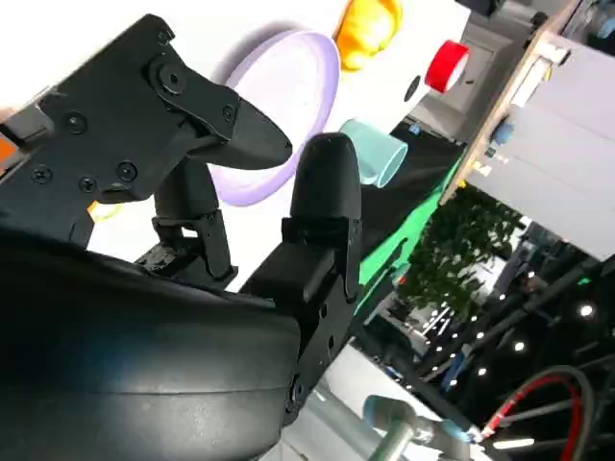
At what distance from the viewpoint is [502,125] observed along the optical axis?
1.824 metres

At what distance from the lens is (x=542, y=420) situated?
3.321m

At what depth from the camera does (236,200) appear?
39.9 centimetres

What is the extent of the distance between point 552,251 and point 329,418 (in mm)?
3370

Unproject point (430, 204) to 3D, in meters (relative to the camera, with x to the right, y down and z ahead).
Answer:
(0.361, -0.089, 1.105)

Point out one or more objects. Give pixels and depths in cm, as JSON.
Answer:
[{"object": "plate", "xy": [278, 85], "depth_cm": 37.3}, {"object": "mug", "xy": [375, 155], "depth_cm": 55.8}]

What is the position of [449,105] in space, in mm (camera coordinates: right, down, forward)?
(714, -654, 1893)

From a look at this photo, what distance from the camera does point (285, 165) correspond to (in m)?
0.459

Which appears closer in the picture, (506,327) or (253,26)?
(253,26)

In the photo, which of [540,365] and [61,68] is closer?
[61,68]

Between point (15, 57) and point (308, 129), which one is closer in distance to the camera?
point (15, 57)

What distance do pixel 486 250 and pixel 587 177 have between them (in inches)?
57.96

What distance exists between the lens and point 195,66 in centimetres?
28.0

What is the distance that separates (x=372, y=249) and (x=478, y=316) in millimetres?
3692

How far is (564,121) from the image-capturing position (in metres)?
1.728

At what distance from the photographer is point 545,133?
5.933 feet

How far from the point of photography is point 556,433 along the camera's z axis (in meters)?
3.253

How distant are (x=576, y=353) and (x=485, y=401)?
0.944 meters
